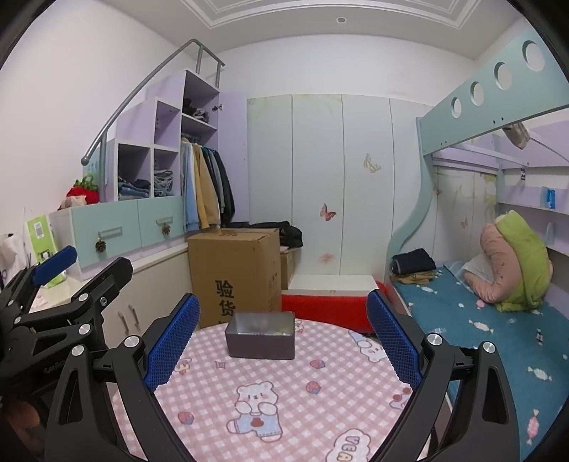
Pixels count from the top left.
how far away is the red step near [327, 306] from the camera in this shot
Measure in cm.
141.7 centimetres
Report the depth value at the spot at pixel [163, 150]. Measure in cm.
107.3 centimetres
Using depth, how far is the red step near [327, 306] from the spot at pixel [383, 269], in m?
0.606 metres
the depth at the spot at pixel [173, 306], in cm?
102.9 centimetres
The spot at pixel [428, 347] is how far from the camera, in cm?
6.0 centimetres
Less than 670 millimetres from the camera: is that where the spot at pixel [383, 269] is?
No
